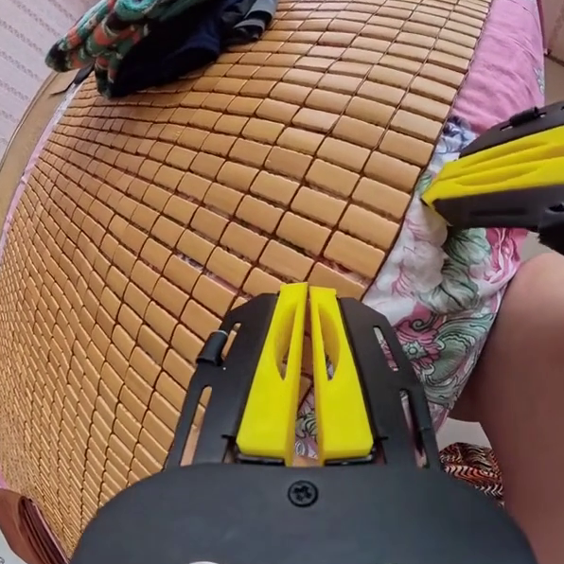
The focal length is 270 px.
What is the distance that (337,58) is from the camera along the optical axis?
221 mm

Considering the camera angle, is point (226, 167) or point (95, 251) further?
point (95, 251)

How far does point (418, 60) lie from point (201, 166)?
0.826ft

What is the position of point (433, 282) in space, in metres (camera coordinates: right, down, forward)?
(0.107, 0.000, 0.168)

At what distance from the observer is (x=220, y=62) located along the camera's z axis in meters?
0.279

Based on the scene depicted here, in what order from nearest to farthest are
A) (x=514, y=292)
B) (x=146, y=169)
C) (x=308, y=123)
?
(x=514, y=292)
(x=308, y=123)
(x=146, y=169)

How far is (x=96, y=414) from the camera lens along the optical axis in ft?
0.898

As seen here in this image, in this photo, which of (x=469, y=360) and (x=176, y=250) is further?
(x=176, y=250)

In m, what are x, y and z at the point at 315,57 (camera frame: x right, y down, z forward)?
(0.030, -0.250, 0.231)

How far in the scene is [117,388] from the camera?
0.847 feet

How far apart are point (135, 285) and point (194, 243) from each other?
0.087 metres

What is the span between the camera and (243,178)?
0.232 m

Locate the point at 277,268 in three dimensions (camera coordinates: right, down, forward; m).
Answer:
(-0.003, -0.011, 0.209)

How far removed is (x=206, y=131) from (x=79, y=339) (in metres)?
0.314

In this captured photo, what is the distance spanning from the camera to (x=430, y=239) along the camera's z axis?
170 mm

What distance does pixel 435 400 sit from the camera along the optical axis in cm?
16.7

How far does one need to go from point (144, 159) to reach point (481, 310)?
0.394m

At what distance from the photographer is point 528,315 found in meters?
0.137

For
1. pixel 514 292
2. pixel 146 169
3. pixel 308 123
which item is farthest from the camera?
pixel 146 169

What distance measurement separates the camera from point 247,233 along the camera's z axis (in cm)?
22.3

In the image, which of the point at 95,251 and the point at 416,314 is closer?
the point at 416,314

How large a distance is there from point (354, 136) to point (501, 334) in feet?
0.662

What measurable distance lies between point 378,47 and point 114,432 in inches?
20.93
